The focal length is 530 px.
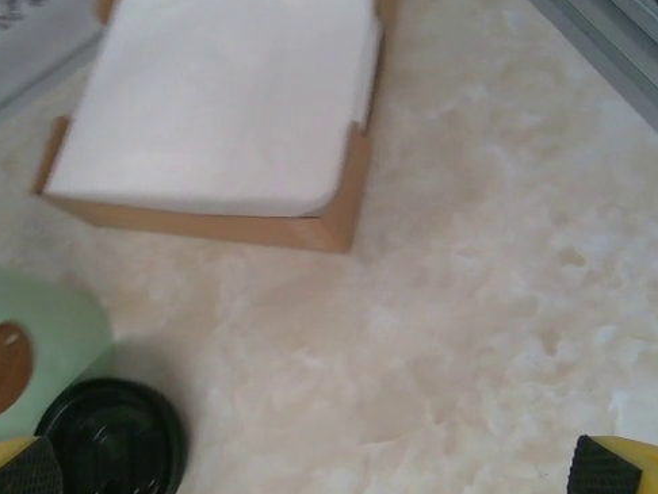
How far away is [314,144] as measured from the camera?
1.017 feet

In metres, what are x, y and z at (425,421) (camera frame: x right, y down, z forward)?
(0.053, 0.095, 0.289)

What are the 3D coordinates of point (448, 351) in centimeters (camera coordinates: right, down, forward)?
(6.7, 5.8, 29.8)

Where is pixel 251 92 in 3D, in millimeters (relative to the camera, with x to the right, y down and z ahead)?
(-49, -97, 335)

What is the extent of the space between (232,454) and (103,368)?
106mm

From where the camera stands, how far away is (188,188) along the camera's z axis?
1.062ft

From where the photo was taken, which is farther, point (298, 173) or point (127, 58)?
point (127, 58)

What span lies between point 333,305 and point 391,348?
44 mm

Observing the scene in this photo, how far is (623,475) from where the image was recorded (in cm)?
7.9

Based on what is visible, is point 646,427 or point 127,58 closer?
point 646,427

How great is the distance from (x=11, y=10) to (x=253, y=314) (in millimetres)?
334

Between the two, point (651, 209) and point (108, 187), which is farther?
point (108, 187)

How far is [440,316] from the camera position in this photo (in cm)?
30.5

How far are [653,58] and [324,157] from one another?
21.6cm

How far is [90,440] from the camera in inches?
12.30

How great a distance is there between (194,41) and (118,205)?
12.4cm

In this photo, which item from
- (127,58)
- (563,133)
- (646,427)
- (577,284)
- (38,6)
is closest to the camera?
(646,427)

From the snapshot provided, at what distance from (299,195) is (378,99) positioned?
0.351ft

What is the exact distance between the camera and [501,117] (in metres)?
0.335

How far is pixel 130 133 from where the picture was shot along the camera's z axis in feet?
1.151

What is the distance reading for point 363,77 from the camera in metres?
0.318

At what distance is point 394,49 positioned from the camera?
0.373m

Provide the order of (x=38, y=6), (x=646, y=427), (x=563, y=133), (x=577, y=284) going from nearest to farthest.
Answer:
1. (x=646, y=427)
2. (x=577, y=284)
3. (x=563, y=133)
4. (x=38, y=6)
